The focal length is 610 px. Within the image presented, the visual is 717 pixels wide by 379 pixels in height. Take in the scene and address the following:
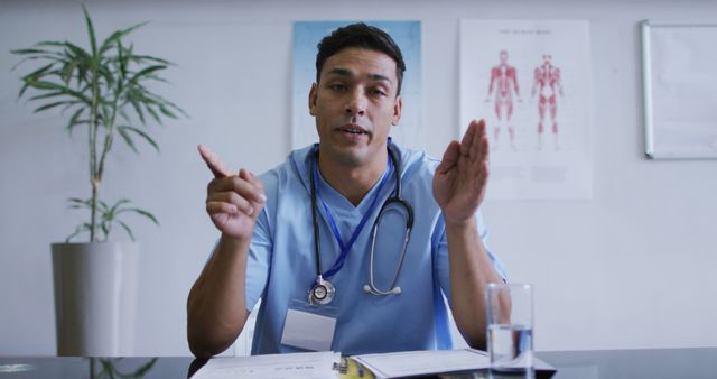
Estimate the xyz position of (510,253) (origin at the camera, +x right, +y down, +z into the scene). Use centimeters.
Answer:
(67, 29, 268)

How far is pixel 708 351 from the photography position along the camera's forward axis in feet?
3.51

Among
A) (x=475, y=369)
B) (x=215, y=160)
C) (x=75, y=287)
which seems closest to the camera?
(x=475, y=369)

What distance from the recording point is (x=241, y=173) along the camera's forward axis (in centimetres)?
103

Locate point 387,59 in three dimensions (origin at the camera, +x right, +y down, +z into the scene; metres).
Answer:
(0.07, -0.32, 1.48)

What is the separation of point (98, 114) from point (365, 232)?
1637 millimetres

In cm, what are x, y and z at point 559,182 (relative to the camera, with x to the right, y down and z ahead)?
(89, -3, 269)

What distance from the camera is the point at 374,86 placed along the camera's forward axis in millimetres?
1467

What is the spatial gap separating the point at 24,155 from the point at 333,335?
2084 mm

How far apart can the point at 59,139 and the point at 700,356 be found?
2.61 metres

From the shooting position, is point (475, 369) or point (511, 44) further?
point (511, 44)

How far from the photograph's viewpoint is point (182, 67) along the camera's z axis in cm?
272

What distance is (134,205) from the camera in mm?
2691

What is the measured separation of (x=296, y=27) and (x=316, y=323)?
5.79 ft

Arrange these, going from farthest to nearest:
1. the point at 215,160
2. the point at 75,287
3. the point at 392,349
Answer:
the point at 75,287 → the point at 392,349 → the point at 215,160

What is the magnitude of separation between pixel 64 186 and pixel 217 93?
80cm

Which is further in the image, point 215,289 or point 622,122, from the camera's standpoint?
point 622,122

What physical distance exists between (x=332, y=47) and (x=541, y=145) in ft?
4.90

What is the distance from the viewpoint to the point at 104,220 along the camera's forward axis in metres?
2.54

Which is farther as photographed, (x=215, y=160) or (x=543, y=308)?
(x=543, y=308)

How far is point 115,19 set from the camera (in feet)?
8.97

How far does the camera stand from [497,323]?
78 cm

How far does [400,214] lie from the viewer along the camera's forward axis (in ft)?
4.58
